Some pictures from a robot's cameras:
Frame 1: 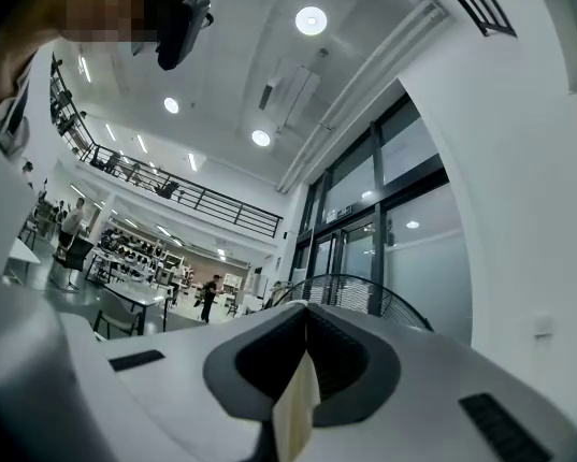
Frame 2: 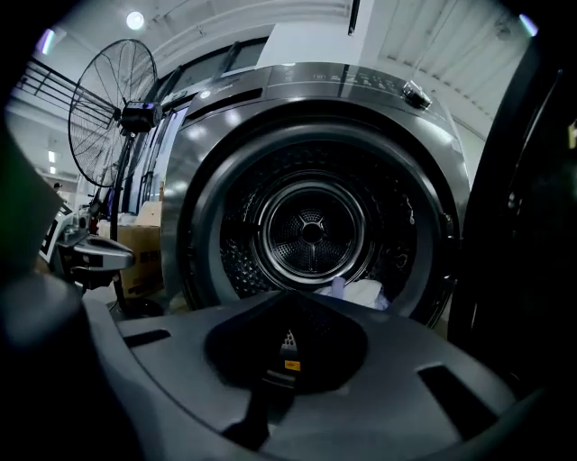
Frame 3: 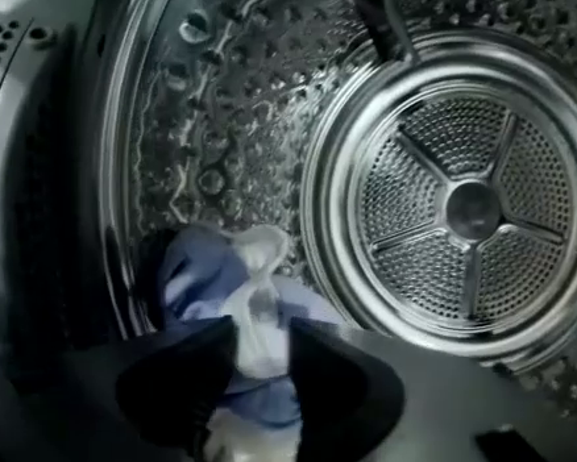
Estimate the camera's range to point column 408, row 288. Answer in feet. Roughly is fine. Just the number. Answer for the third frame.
1
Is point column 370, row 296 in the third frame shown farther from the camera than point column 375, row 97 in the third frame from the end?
No
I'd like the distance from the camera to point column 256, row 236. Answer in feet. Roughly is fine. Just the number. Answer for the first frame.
16
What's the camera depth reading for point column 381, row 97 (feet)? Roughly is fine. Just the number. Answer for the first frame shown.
7
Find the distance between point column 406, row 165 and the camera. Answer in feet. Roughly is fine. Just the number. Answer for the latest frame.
1
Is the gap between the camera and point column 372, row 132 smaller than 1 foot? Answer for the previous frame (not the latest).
Yes
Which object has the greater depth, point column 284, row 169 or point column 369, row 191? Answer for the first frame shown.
point column 284, row 169
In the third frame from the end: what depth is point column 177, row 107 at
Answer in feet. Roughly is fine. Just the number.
12
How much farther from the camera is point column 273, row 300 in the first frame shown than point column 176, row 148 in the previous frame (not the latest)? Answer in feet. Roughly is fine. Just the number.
10
